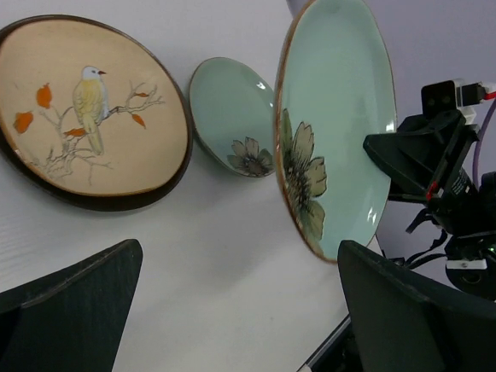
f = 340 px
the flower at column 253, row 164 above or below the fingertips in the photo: Above.
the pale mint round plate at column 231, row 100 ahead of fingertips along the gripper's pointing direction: 39 cm.
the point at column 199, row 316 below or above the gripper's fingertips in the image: Below.
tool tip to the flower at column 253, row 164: 38 cm.
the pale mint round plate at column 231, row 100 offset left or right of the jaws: 3 cm left.
